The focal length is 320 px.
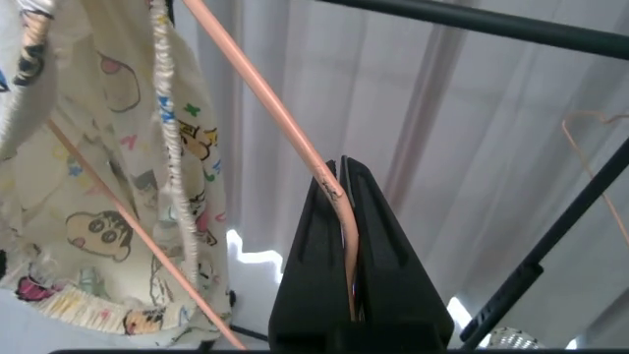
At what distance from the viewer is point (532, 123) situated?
80.0 centimetres

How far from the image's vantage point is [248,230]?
4.628ft

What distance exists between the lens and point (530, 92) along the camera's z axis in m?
0.76

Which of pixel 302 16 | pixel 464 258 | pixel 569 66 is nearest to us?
pixel 569 66

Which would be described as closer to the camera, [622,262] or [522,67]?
[522,67]

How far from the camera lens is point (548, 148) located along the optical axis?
32.57 inches

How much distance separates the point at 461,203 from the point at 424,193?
120 millimetres

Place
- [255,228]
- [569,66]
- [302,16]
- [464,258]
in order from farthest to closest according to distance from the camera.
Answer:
1. [255,228]
2. [464,258]
3. [302,16]
4. [569,66]

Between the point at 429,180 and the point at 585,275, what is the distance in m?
0.64

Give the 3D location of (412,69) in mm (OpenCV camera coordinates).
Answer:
(260, -274, 824)

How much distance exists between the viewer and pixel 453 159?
0.94 meters

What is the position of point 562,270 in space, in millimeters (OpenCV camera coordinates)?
(857, 329, 1067)

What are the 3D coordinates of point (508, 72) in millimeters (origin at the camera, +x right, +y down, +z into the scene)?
(470, -245, 752)

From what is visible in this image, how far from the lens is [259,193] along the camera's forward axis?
49.66 inches

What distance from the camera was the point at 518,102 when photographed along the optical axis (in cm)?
78.4

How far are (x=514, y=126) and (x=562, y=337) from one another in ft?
3.25

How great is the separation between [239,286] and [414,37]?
1056 mm

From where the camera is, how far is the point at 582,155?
2.645 ft

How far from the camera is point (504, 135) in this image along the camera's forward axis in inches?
33.21

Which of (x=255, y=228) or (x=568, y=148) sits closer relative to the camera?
(x=568, y=148)

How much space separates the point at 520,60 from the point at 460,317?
38.62 inches

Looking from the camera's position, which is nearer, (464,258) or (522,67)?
(522,67)

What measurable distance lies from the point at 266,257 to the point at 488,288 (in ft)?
2.90
